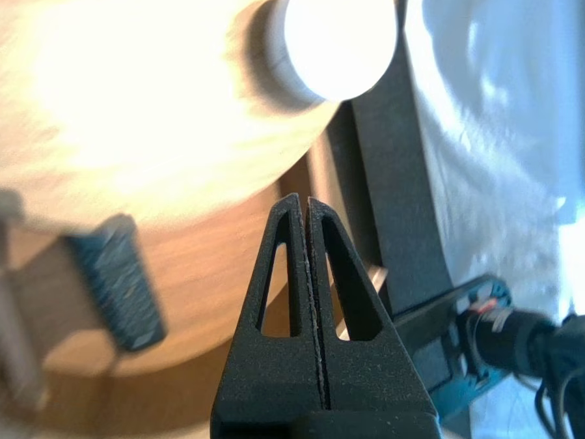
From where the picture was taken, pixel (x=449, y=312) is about 57.3 cm away.
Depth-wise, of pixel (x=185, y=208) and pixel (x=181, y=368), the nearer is pixel (x=185, y=208).
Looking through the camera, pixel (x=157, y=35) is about 26.6 cm away.
